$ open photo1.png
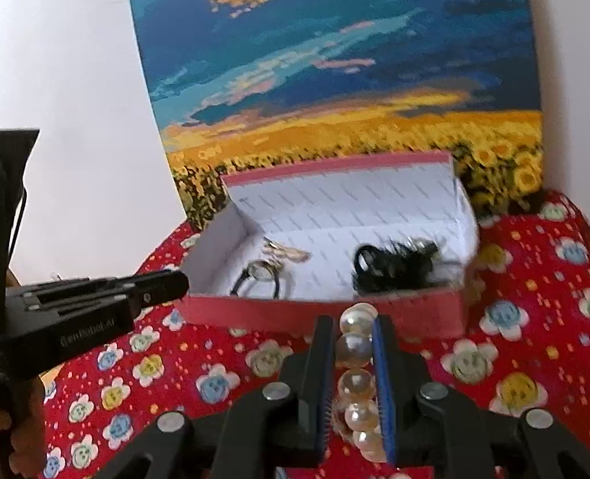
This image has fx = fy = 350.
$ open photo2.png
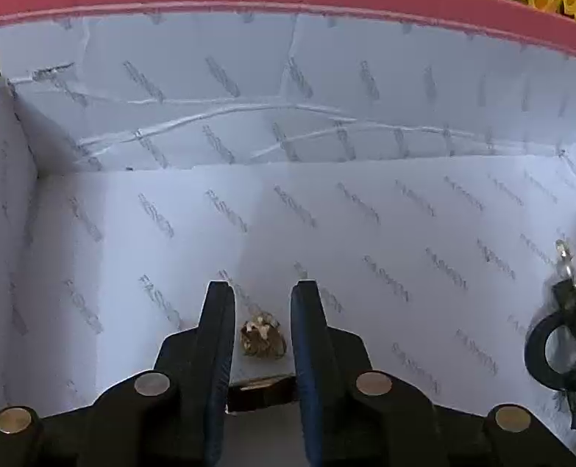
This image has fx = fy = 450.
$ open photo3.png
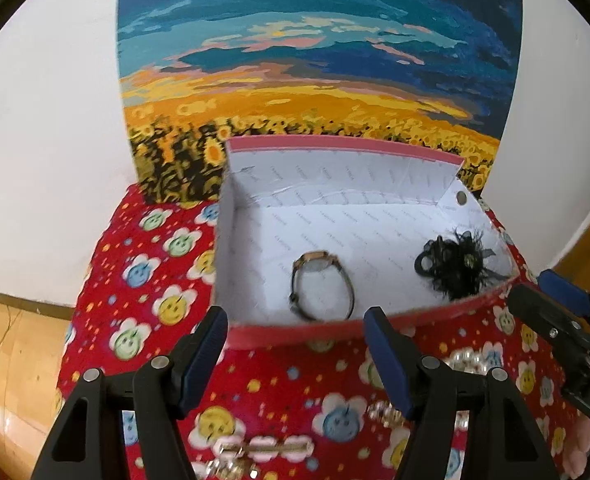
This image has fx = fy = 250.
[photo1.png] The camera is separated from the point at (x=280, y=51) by 0.353 meters.
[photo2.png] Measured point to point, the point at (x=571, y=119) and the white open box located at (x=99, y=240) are 0.227 meters apart.
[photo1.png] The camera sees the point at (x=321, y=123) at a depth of 0.378 meters.
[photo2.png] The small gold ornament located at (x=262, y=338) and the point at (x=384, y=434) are 0.077 meters apart.
